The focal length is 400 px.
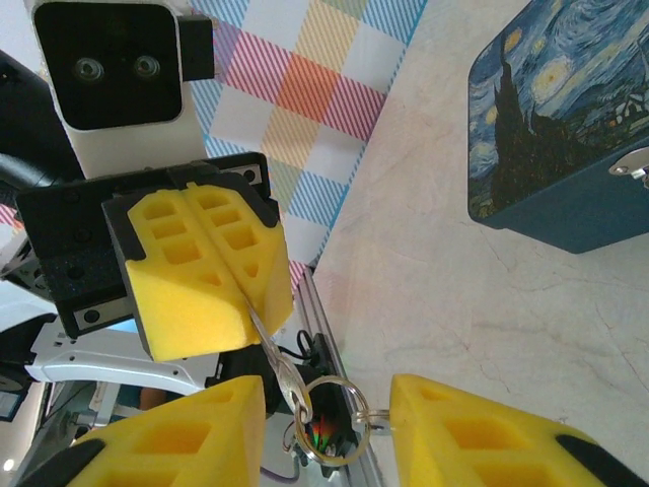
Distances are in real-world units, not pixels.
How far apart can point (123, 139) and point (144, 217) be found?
4.2cm

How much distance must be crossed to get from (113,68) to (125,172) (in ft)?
0.124

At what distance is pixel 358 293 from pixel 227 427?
1.513ft

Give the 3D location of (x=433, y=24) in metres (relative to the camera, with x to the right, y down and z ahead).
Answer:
(0.160, -0.308, 0.554)

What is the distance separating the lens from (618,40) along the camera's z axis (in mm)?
166

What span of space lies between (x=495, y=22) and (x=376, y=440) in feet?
1.424

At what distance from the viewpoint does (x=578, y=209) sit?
0.626ft

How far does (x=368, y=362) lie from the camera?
0.441 metres

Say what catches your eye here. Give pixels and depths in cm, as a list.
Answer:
- metal clasp [632,162]: 15.3 cm

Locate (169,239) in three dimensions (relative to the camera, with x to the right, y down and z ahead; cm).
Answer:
(-4.6, -0.2, 12.2)

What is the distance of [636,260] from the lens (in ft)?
0.677

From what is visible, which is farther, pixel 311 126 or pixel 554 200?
pixel 311 126

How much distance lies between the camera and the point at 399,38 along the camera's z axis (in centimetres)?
67.2

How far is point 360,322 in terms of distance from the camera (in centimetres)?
49.0

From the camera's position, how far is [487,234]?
32.1cm

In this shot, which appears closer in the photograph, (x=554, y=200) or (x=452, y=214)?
(x=554, y=200)

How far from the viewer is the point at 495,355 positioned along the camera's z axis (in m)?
0.276

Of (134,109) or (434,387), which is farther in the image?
(134,109)
